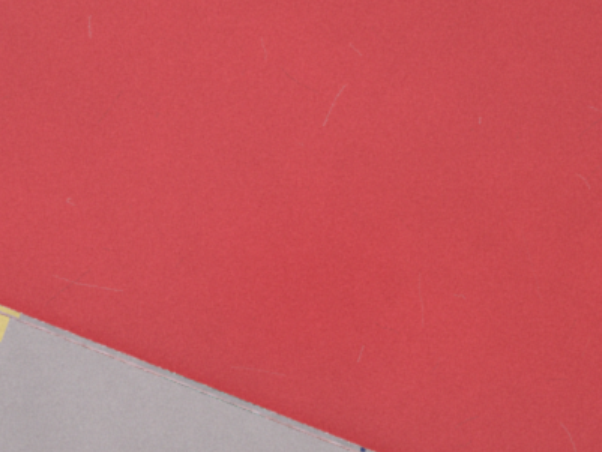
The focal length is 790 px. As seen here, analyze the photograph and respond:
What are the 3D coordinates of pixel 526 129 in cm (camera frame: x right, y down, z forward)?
(7.0, -3.0, 24.6)

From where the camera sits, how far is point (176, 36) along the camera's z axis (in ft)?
0.805

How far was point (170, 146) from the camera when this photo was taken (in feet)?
0.809

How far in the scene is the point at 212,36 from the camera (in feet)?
0.805

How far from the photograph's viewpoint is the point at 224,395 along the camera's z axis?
0.814ft

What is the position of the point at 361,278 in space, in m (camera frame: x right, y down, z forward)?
(0.019, 0.017, 0.248)

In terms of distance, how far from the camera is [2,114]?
0.809 ft

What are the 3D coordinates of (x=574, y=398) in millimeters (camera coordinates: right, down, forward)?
(88, 55, 248)

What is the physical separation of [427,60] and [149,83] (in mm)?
86

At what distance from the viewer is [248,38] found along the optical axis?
24.5 centimetres

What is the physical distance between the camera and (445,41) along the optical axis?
245 millimetres

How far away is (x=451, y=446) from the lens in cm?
24.9

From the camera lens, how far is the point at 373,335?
248 mm
